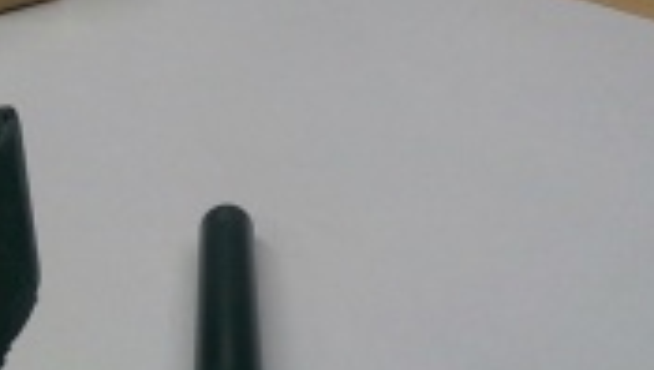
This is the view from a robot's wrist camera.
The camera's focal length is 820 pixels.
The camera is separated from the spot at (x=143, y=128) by 32.6 centimetres.
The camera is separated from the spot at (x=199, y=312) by 22.0 centimetres.
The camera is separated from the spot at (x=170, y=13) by 42.7 centimetres.
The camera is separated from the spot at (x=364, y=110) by 33.8 centimetres.
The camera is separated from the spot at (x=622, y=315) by 23.6 centimetres.
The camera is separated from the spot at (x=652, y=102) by 34.5 centimetres.
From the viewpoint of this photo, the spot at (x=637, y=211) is 27.9 centimetres away.
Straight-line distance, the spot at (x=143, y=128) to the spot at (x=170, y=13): 12.3 centimetres.
